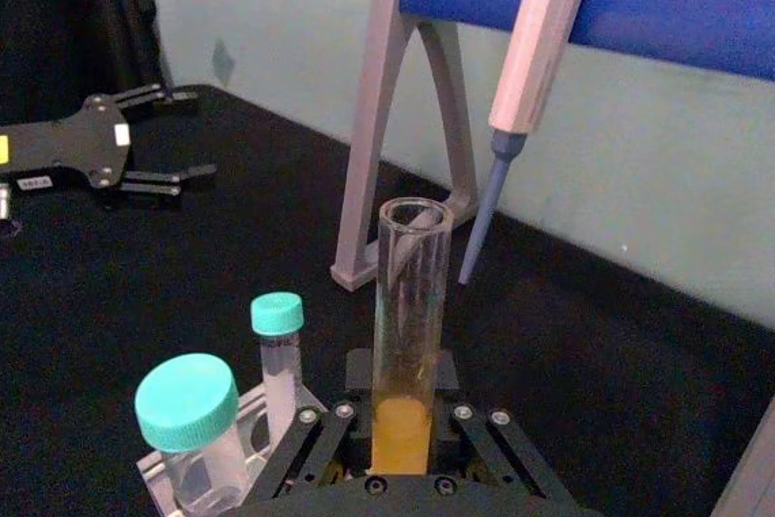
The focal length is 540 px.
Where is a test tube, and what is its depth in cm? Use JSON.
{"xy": [407, 317], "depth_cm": 12.4}
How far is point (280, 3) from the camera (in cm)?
65.4
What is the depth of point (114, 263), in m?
0.46
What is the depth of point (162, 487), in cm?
21.4
